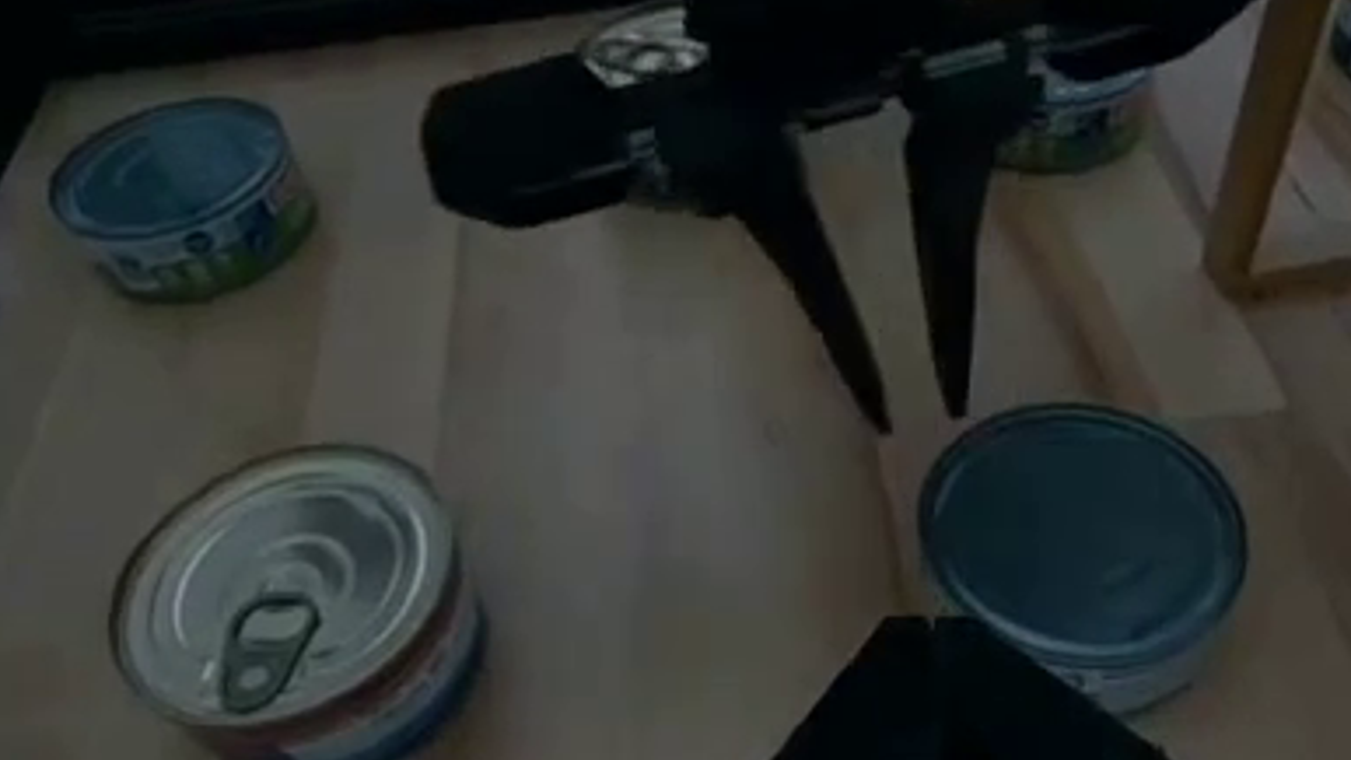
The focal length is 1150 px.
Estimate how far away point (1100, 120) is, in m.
0.430
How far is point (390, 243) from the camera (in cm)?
43.5
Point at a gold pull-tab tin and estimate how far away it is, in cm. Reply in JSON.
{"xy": [260, 607], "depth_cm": 28.3}
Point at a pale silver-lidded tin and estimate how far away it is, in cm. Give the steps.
Position in the image: (1079, 544)
Opposite edges: (948, 446), (1221, 623)
Size in the image = √((1221 − 948)² + (623 − 446)²) = 325 px
Actual size ≈ 8.4 cm
Depth = focal length × actual size / size in the image = 1150 × 8.4 / 325 = 29.7 cm
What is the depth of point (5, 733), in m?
0.308
